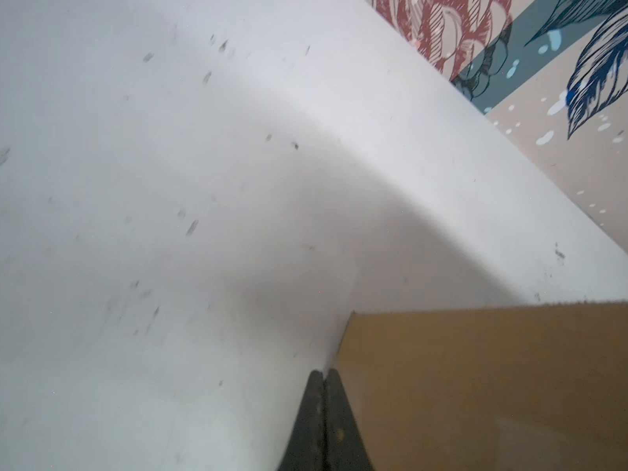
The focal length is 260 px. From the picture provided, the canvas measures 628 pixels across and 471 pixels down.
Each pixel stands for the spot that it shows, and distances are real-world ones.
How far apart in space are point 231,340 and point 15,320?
0.103m

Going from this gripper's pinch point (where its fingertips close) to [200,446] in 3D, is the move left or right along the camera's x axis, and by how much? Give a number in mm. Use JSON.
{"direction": "left", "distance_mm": 66}

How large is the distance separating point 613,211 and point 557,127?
261mm

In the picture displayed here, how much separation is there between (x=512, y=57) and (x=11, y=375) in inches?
23.34

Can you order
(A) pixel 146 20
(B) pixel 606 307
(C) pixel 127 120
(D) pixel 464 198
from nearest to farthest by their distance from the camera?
1. (B) pixel 606 307
2. (C) pixel 127 120
3. (A) pixel 146 20
4. (D) pixel 464 198

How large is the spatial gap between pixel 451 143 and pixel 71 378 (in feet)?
1.372

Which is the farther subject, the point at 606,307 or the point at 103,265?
the point at 103,265

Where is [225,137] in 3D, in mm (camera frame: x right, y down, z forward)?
(-69, -71, 207)

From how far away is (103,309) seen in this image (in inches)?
5.90

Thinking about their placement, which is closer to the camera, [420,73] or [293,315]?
[293,315]

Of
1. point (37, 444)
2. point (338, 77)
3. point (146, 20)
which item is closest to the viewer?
point (37, 444)

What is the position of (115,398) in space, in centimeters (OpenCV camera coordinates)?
(-10.3, 8.0, 14.3)

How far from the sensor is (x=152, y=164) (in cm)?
17.9

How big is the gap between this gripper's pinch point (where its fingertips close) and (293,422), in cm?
10.7

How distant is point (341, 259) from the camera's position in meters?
0.226

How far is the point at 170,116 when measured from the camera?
7.55 inches

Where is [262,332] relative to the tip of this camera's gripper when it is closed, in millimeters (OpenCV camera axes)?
(-37, 13, 88)

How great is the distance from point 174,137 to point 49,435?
0.166 m

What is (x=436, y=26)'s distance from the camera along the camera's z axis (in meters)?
0.376

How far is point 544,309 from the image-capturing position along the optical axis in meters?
0.103

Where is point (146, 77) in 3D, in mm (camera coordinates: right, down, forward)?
(-120, -106, 191)

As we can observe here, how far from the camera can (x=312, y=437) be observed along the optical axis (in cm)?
6.6

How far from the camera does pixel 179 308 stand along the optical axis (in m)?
0.166

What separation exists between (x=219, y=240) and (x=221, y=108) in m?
0.102

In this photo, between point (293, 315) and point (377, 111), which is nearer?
point (293, 315)

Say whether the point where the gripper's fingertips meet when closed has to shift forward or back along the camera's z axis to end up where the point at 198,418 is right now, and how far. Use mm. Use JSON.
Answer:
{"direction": "forward", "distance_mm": 61}

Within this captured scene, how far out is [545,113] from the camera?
1.395 ft
